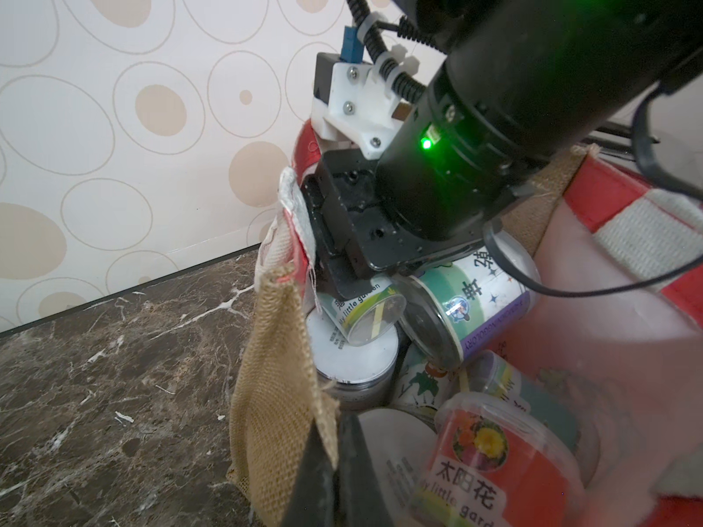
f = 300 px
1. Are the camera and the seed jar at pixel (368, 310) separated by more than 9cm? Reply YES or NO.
YES
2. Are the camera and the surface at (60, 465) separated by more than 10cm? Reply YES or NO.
YES
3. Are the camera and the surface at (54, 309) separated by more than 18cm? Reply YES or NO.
YES
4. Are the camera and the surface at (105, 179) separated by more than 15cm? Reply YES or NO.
YES
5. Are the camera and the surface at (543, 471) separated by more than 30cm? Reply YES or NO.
NO
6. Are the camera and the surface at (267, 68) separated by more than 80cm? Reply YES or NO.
NO
